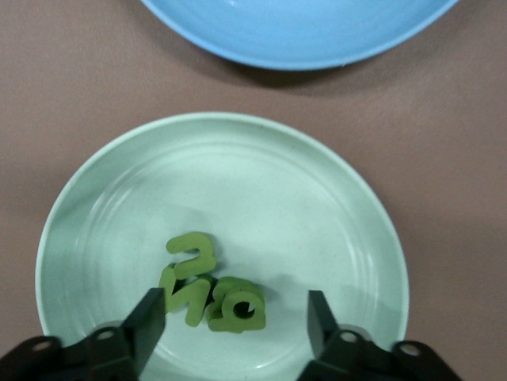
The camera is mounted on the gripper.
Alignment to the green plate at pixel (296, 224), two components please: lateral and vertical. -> 3.3 centimetres right and 4.5 centimetres up, roughly.
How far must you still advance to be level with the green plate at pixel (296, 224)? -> 0.9 centimetres.
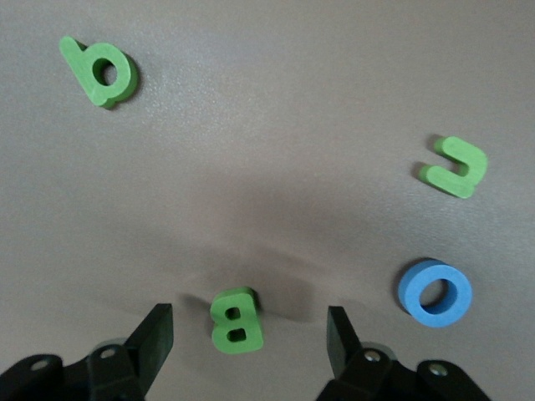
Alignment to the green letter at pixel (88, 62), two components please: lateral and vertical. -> 7.0 centimetres left and 12.6 centimetres up, roughly.
